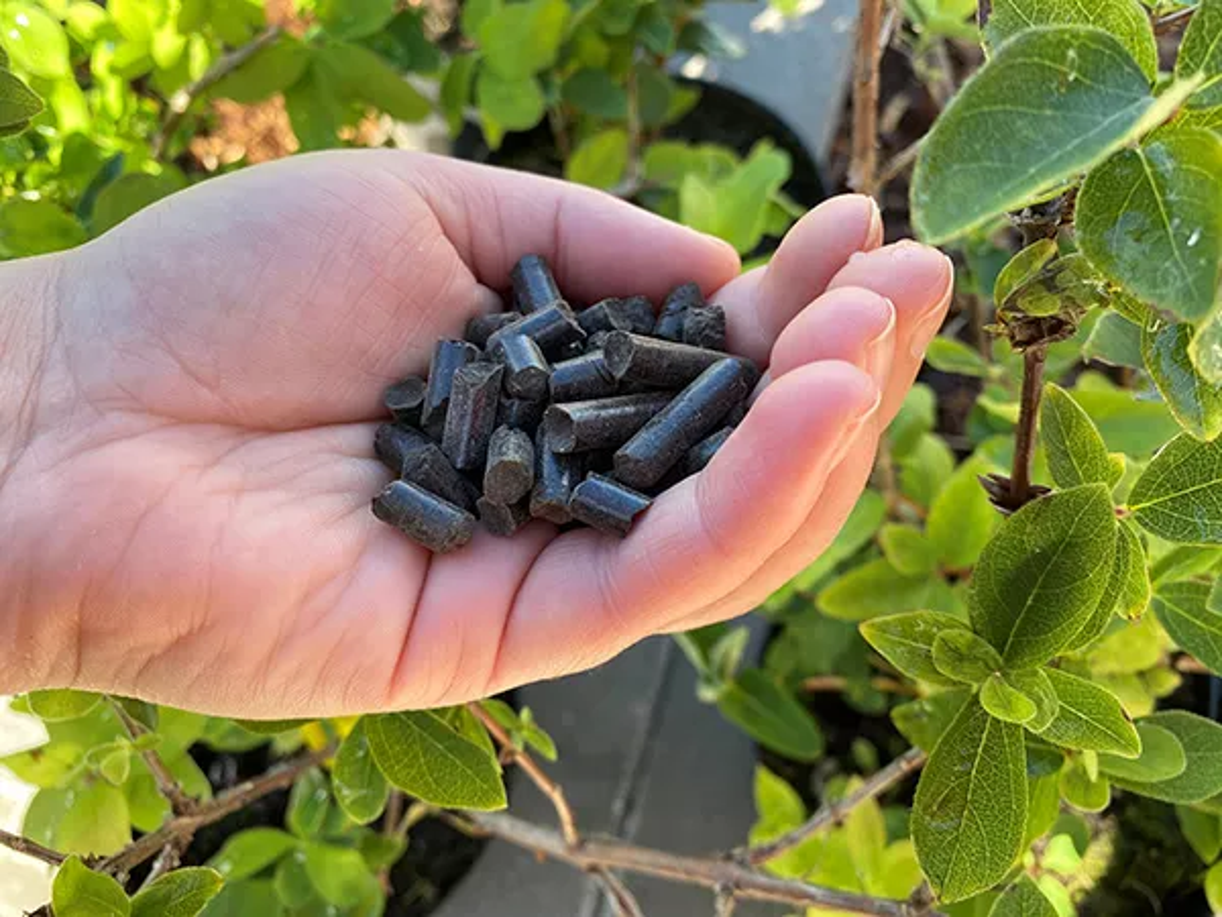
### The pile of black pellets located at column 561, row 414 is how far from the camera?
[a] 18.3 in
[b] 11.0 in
[b] 11.0 in

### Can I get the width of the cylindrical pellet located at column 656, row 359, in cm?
0.7 cm

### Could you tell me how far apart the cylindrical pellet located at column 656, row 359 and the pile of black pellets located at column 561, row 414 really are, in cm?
1.8 cm

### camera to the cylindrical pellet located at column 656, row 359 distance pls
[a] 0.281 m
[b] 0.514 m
[a] 0.281 m

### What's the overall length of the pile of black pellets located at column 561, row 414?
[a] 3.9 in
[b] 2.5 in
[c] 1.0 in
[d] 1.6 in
[b] 2.5 in

